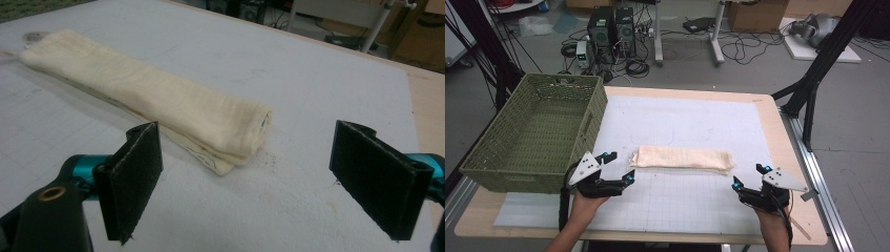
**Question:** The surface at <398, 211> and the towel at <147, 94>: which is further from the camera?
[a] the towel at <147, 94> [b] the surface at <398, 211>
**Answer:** [a] the towel at <147, 94>

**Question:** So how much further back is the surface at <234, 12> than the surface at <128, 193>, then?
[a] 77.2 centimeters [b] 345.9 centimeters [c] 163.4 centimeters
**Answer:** [c] 163.4 centimeters

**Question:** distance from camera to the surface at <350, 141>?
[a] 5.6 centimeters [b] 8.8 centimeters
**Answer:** [b] 8.8 centimeters

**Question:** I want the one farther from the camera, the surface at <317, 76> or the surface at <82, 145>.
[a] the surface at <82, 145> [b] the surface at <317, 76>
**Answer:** [b] the surface at <317, 76>

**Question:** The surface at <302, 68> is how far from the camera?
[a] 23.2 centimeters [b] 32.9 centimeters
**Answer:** [b] 32.9 centimeters

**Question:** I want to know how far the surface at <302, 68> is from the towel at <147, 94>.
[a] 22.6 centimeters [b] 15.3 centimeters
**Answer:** [a] 22.6 centimeters

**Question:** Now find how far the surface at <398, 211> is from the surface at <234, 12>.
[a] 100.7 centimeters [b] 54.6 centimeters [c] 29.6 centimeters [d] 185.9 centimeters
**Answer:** [d] 185.9 centimeters

